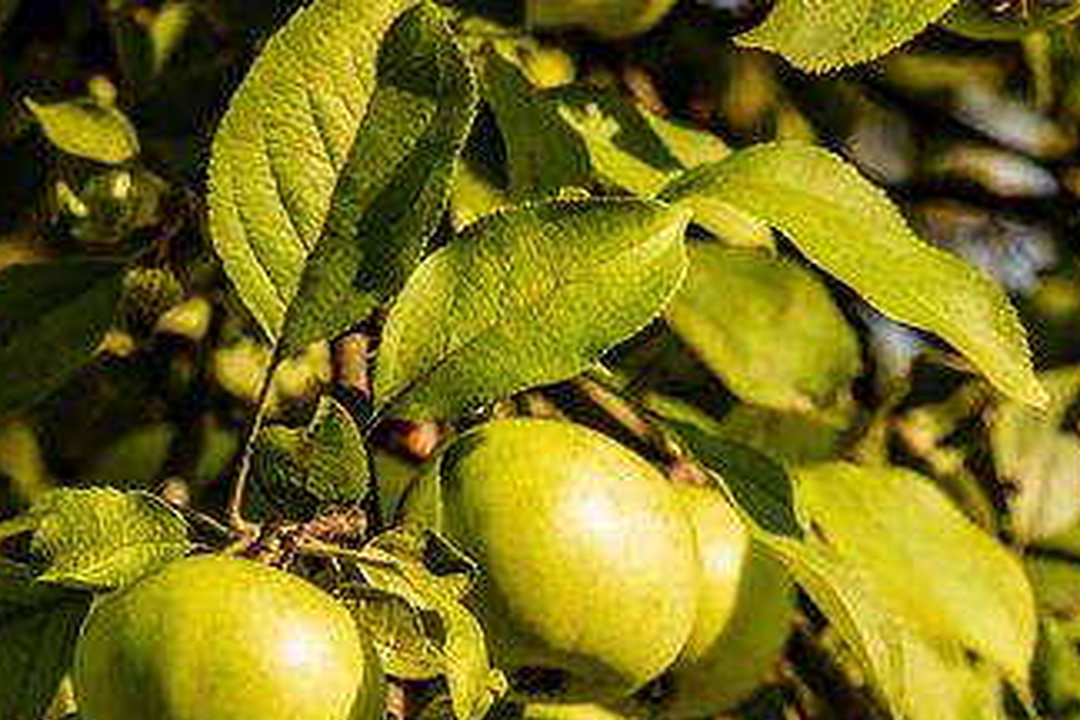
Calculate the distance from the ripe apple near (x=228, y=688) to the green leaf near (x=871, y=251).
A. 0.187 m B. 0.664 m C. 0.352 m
A. 0.187 m

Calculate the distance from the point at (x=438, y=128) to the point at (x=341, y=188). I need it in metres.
0.026 m

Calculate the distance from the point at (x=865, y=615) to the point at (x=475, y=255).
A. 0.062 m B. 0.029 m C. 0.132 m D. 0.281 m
C. 0.132 m

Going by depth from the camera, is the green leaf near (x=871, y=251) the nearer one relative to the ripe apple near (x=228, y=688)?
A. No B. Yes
A. No

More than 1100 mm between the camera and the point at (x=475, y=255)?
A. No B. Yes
A. No

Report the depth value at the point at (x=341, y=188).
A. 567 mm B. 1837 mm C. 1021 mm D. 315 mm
A. 567 mm

